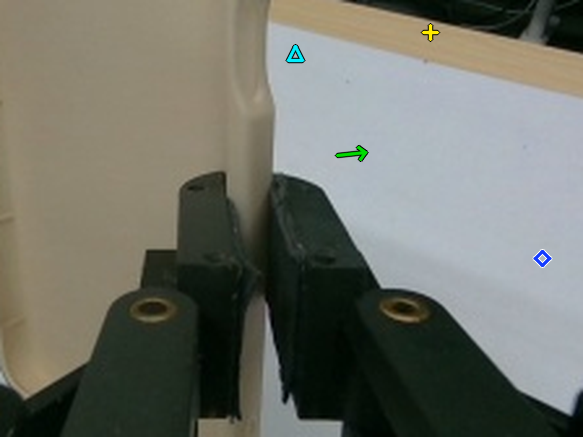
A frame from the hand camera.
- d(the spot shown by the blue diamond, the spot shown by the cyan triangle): 8.6 inches
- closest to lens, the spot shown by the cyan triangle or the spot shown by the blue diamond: the spot shown by the blue diamond
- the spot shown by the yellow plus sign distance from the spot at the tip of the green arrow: 7.6 inches
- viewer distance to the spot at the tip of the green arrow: 13.2 inches
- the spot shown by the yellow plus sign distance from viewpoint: 18.7 inches
